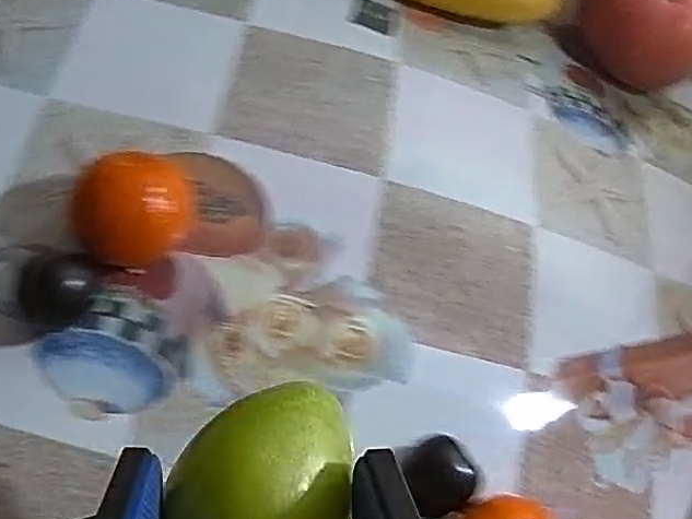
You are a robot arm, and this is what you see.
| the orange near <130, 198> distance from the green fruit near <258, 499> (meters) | 0.116 |
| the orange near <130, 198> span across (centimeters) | 3.9 |
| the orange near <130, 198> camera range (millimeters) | 199 |
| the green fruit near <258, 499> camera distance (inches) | 4.3 |
